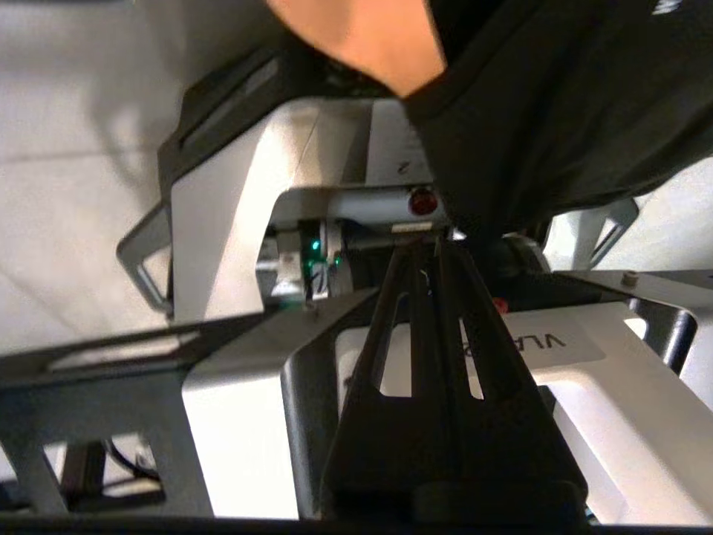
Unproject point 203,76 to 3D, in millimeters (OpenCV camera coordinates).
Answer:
(-202, -254, 657)

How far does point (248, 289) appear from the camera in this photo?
1.884 ft

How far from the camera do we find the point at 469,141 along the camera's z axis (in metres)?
0.260

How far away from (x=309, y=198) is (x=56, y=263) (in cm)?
75.0

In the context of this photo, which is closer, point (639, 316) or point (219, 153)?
point (639, 316)

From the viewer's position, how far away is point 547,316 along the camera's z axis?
30.0cm

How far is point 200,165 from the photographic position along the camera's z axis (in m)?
0.417

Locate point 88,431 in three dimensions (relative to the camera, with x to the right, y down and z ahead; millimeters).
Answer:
(-151, 93, 280)

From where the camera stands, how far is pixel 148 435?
0.286 metres

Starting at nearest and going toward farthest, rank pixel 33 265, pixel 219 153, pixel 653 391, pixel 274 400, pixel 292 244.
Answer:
pixel 653 391 → pixel 274 400 → pixel 219 153 → pixel 292 244 → pixel 33 265

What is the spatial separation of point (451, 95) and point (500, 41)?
0.032 metres

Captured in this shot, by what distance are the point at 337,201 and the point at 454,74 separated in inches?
10.87

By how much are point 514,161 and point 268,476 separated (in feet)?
0.818

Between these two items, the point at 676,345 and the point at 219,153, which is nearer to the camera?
the point at 676,345

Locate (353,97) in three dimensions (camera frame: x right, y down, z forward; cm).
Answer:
(-0.2, -12.5, 36.0)

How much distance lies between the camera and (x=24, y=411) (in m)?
0.270

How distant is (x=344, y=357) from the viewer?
0.288 meters

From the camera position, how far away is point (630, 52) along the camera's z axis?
242mm

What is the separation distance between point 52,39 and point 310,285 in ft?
1.419

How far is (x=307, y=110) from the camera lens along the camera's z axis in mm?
364

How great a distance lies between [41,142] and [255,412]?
65.7 cm

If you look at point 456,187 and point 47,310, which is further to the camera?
point 47,310

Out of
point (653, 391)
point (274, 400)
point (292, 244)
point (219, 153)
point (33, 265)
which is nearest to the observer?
point (653, 391)
